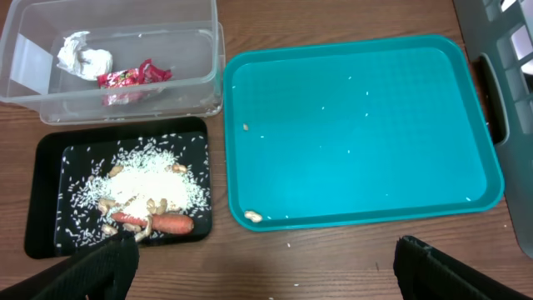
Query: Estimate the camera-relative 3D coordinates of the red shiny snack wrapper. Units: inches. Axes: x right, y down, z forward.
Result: (-9.3, -4.9, 18.1)
